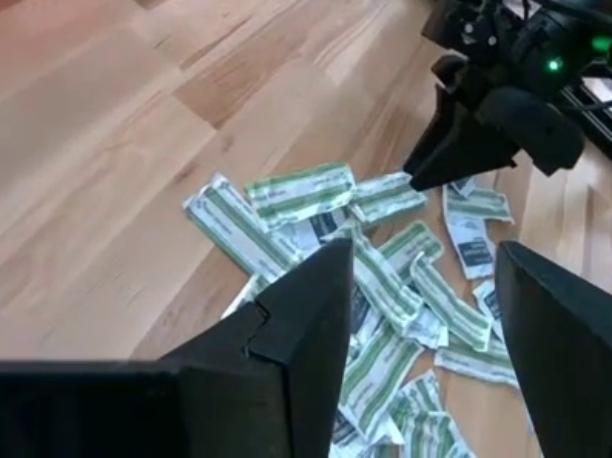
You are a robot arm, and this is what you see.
- Which way, leftward or rightward in the camera's view, must the small white packet at (292, 196) be slid to knock into the white-and-green strip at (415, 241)? Return JSON.
- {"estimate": "rightward"}
- To slide the white-and-green strip toward the centre of the photo, which side of it should I push, left or right? Return JSON.
- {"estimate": "right"}
